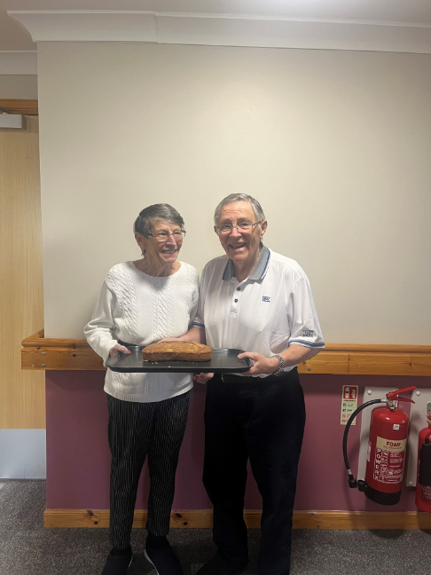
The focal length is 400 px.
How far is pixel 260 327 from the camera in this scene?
160 centimetres

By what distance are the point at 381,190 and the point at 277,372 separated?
115 centimetres

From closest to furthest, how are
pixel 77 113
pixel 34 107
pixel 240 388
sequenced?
pixel 240 388 → pixel 77 113 → pixel 34 107

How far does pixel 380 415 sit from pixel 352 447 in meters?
0.27

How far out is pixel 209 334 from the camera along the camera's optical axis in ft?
5.63

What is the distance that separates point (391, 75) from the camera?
201 cm

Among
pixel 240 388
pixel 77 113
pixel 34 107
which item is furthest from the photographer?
pixel 34 107

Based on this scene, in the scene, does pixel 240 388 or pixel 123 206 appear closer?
pixel 240 388

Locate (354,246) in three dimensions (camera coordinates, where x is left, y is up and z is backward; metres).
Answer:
(-0.72, 0.21, -2.07)

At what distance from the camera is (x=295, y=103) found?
2012 mm

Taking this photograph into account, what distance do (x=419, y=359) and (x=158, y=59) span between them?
2.03 metres

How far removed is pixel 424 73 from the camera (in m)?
2.03

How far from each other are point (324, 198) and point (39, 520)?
231 centimetres

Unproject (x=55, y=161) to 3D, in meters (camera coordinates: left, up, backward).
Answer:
(0.80, 0.63, -1.99)

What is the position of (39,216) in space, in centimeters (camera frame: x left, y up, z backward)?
(111, 45, -251)

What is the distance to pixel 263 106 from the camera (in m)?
2.01

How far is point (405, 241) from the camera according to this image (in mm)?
2076

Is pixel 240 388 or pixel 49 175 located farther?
pixel 49 175

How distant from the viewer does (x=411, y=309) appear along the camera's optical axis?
210 centimetres

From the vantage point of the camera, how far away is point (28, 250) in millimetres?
2516

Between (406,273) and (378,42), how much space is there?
117cm

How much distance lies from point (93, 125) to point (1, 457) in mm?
2136

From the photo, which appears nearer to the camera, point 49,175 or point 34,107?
point 49,175
